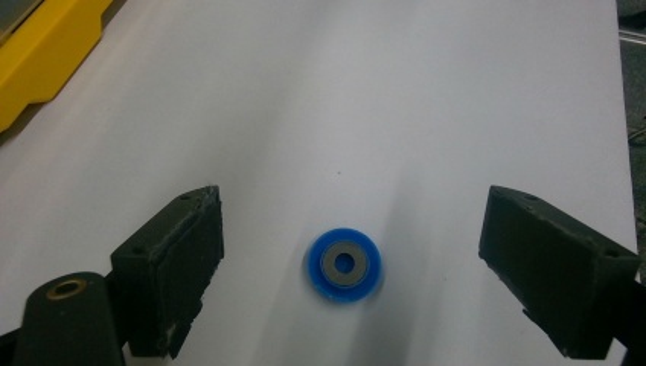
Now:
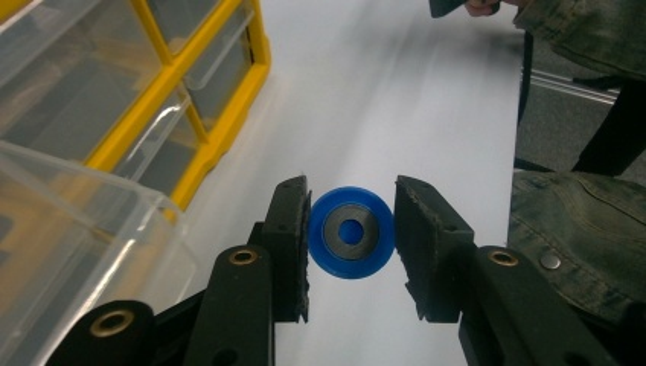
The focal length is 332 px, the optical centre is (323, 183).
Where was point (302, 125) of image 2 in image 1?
[206, 46]
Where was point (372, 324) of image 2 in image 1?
out of view
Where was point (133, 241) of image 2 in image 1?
out of view
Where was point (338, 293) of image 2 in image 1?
out of view
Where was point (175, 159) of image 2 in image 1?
out of view
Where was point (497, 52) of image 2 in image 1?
out of view
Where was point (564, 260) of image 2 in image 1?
out of view
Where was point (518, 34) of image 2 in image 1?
out of view
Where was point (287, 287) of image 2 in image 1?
on the gripper
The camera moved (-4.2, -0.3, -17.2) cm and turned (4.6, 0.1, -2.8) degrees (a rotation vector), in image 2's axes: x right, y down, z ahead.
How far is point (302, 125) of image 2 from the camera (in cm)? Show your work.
Same point in image 1: (206, 46)
Lens distortion: small
With the camera's turn undone = (206, 46) rotated by (-4.6, -0.1, 2.8) degrees = (215, 71)
Parallax in x = 215 − 302 = -87 px
Pixels from centre = 215 − 323 = -108 px
Depth = (focal length × move right − pixels from centre × move ahead) ÷ parallax = (332 × (-4.2) − (-108) × (-17.2)) ÷ (-87) = (-1394.4 − 1857.6) ÷ (-87) = -3252 ÷ (-87) = 37.4 cm
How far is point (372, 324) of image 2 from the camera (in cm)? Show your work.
Same point in image 1: out of view, so can't triangulate
Estimated depth ≈ 27.0 cm
